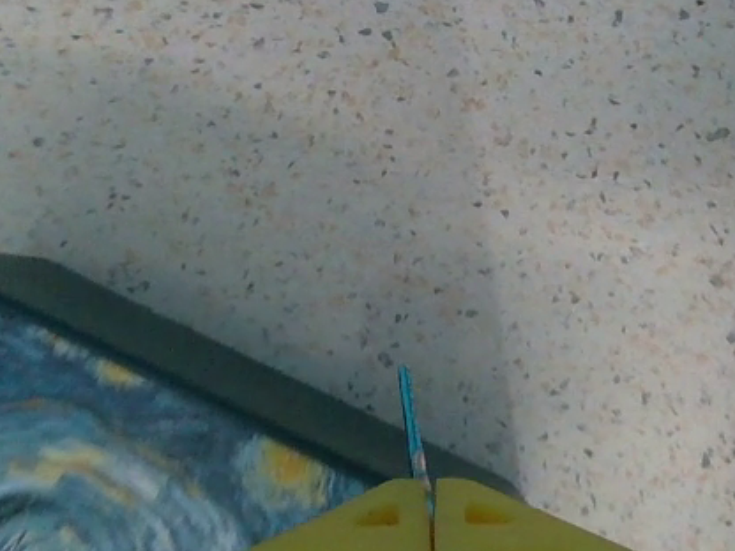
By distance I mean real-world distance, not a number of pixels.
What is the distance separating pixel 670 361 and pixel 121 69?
0.607 feet

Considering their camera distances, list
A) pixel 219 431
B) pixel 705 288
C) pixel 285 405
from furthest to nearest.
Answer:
pixel 705 288, pixel 285 405, pixel 219 431

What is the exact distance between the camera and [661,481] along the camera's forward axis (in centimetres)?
19.6

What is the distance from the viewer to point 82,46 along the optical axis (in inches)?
8.36

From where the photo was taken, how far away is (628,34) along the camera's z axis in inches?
7.98

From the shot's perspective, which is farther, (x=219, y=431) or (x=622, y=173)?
(x=622, y=173)

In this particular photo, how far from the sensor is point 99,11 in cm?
21.3

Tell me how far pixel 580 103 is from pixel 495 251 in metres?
0.052

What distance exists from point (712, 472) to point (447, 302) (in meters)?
0.092

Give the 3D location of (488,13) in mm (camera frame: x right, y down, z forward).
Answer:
(37, -80, 206)

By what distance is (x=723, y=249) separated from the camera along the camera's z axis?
19.8cm

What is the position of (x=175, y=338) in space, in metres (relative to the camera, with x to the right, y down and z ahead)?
(-0.047, 0.016, 0.177)

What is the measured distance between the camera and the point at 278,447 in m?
0.128

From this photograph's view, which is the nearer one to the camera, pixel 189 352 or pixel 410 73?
pixel 189 352

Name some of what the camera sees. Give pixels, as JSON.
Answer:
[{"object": "key", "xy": [410, 424]}]

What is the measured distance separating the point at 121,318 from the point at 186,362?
2.8 centimetres

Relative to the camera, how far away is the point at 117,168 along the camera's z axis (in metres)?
0.210

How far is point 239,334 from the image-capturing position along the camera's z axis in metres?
0.205
